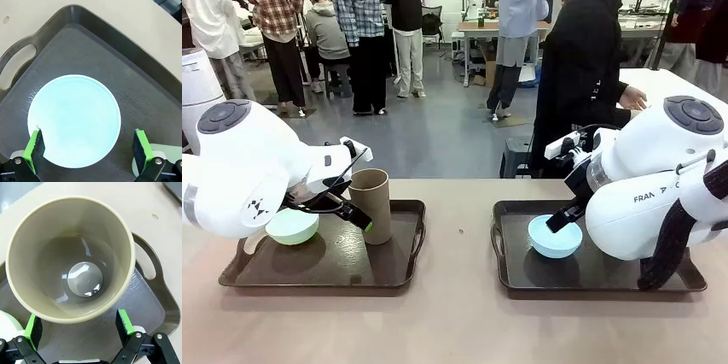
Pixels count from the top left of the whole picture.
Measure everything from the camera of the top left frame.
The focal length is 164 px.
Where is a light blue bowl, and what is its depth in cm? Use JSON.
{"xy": [74, 121], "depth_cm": 19.2}
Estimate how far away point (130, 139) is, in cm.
25.2
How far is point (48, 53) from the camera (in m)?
0.26
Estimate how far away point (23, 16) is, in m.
0.26
